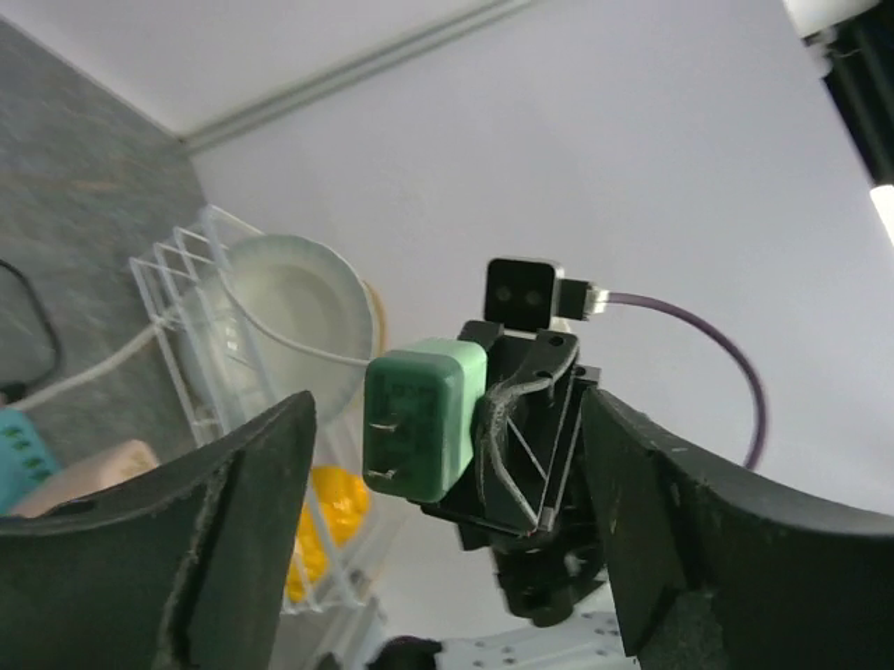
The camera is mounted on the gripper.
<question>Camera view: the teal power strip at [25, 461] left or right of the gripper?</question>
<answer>Left.</answer>
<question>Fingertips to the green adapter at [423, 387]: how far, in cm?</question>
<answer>Approx. 0.9 cm.</answer>
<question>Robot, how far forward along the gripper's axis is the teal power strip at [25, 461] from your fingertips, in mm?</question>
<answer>Approx. 68 mm.</answer>
